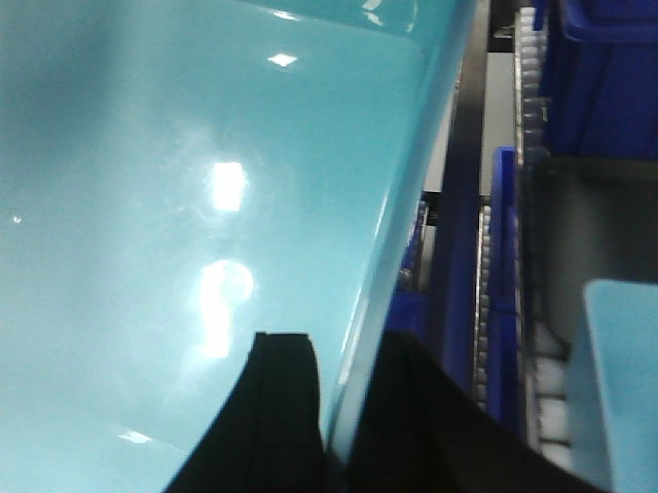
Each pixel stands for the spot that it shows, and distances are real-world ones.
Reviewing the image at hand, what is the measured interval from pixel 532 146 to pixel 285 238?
0.441 m

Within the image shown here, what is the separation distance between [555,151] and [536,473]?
0.517 m

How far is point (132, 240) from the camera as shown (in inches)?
8.10

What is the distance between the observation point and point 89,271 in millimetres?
207

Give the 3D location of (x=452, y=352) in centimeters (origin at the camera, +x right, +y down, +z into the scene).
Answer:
(10.9, 10.5, 43.9)

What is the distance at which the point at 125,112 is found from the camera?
0.702ft

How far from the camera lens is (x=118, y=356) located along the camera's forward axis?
0.197 metres

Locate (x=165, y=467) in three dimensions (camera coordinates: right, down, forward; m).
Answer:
(-0.058, 0.086, 0.185)

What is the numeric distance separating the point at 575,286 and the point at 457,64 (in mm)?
408

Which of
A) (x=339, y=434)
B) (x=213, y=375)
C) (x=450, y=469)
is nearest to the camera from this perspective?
(x=450, y=469)

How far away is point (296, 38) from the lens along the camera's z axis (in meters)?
0.211

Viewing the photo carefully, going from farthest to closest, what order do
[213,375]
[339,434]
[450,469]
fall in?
1. [213,375]
2. [339,434]
3. [450,469]

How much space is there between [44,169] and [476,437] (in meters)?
0.207

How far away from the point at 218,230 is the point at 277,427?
127mm

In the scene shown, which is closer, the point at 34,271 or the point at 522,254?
the point at 34,271

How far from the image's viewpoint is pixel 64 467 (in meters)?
0.187

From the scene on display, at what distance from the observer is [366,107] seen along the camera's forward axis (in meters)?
0.205

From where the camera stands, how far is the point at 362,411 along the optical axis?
8.9 centimetres

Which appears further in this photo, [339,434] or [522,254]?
[522,254]

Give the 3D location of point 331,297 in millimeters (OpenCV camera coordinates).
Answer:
(2, 24, 185)

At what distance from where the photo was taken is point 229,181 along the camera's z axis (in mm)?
202

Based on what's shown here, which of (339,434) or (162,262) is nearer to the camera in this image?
(339,434)

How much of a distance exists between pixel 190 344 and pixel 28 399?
0.222 feet
